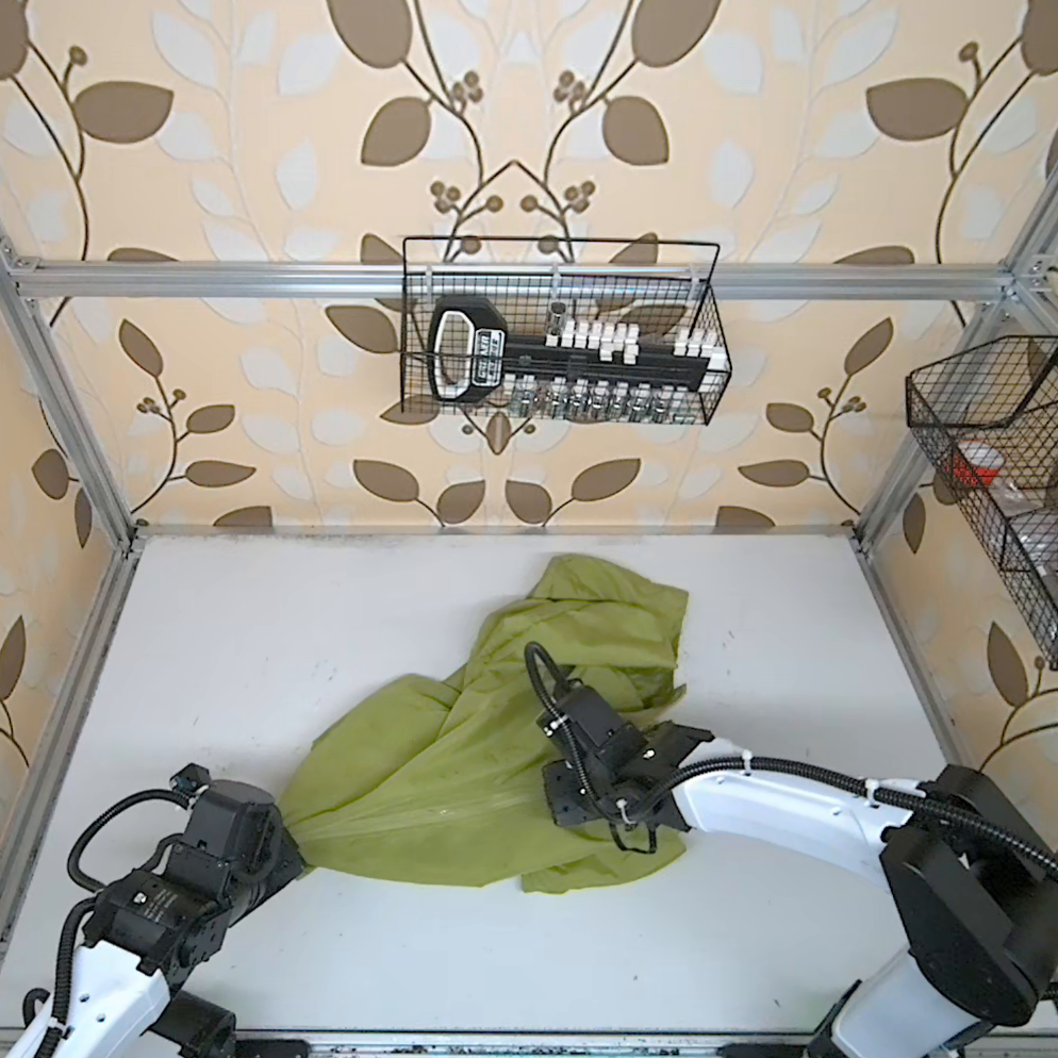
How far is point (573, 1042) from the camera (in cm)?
78.6
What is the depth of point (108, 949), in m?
0.538
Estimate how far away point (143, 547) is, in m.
1.223
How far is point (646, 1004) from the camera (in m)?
0.814
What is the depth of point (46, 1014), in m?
0.504
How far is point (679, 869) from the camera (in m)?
0.857
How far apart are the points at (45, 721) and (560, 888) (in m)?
0.725
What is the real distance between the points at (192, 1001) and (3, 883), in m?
0.390
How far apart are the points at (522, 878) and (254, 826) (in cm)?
35.5
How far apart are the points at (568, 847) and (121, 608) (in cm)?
72.6
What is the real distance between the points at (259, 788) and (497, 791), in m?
0.332
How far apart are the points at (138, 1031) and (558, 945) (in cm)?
47.2
